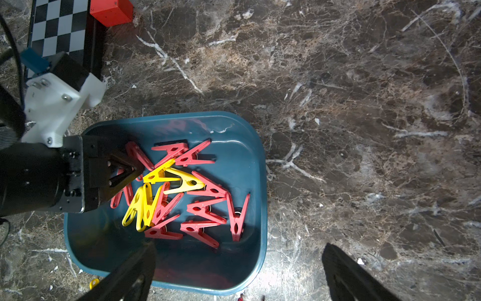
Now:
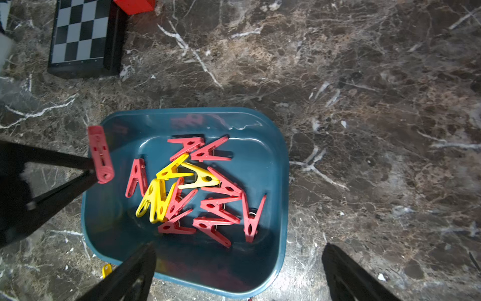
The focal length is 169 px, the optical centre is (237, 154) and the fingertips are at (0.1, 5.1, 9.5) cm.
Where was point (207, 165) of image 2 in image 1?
[192, 169]
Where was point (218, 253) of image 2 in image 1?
[206, 255]
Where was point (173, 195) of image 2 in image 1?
[159, 199]
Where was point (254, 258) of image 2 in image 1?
[241, 256]
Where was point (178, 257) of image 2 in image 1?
[167, 264]
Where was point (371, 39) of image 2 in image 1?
[336, 42]
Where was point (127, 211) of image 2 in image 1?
[113, 221]
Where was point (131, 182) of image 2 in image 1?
[116, 193]
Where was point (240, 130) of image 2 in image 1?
[221, 133]
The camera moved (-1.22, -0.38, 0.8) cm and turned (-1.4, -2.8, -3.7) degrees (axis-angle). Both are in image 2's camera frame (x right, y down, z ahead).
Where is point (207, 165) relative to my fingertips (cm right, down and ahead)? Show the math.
Same point in image 1: (192, 169)
Lens distortion: small
Corrected for the turn = (192, 169) rotated by (1.4, 2.8, 3.7) degrees = (200, 162)
Disparity in x = 200 − 207 = -7 px, too small to triangulate
Estimated depth ≈ 23.7 cm
Right of the camera = (x − centre x) × depth / focal length = (207 − 237) × 23.7 / 169 = -4.2 cm
Down from the camera = (y − centre y) × depth / focal length = (165 − 154) × 23.7 / 169 = 1.5 cm
Offset = (right, down, depth) − fingertips = (-4.2, 1.5, 23.7) − (0.1, 5.1, 9.5) = (-4.3, -3.6, 14.2) cm
Between the fingers? no
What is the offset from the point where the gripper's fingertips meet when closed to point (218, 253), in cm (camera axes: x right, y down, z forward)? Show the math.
Same point in image 1: (206, 255)
Lens distortion: small
Corrected for the turn = (206, 255) rotated by (1.4, 2.8, 3.7) degrees = (209, 247)
Disparity in x = 209 − 218 = -9 px, too small to triangulate
Estimated depth ≈ 20.9 cm
Right of the camera ≈ -2.4 cm
Down from the camera ≈ 11.4 cm
Offset = (right, down, depth) − fingertips = (-2.4, 11.4, 20.9) − (0.1, 5.1, 9.5) = (-2.5, 6.3, 11.4) cm
Between the fingers? no
